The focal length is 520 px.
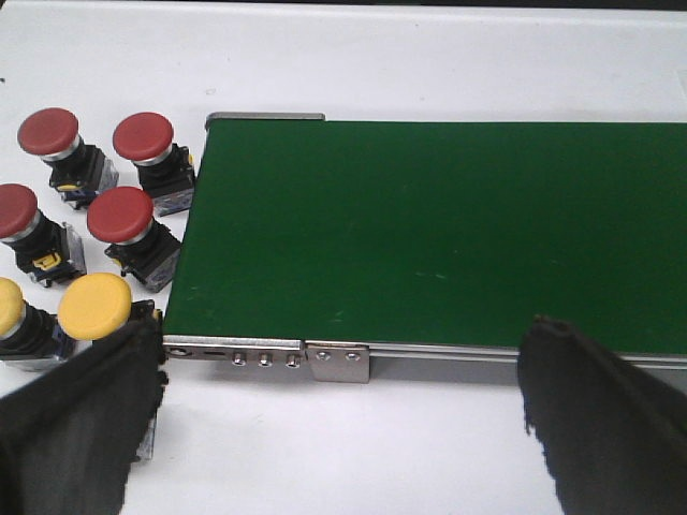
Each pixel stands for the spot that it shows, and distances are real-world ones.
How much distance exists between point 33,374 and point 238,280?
161mm

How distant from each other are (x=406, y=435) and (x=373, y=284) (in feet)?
0.319

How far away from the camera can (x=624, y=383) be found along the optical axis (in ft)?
0.249

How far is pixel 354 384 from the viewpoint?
32.7 centimetres

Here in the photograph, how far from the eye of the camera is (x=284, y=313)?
0.278 metres

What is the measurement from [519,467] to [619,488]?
25.3 centimetres

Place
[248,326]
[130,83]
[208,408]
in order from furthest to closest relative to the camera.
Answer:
1. [130,83]
2. [208,408]
3. [248,326]

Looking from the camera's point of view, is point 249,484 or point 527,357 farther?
point 249,484

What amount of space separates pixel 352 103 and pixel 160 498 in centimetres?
31.4

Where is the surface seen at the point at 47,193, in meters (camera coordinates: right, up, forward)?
(-0.227, 0.031, 0.407)

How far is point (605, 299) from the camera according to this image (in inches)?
10.84

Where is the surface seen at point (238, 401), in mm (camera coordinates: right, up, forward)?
(-65, -103, 325)

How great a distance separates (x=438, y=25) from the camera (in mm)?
483

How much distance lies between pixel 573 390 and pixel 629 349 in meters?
0.205

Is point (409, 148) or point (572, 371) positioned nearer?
point (572, 371)

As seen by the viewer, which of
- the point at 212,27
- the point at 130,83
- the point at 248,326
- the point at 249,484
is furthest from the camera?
the point at 212,27

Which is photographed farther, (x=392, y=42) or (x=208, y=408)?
(x=392, y=42)

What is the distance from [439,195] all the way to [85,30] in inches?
15.38

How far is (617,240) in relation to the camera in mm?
292

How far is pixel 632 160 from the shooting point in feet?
1.039

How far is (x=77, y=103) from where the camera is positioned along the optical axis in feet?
1.484

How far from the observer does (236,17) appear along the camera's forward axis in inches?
19.64

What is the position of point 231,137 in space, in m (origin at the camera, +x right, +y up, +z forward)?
(-0.073, 0.062, 0.338)
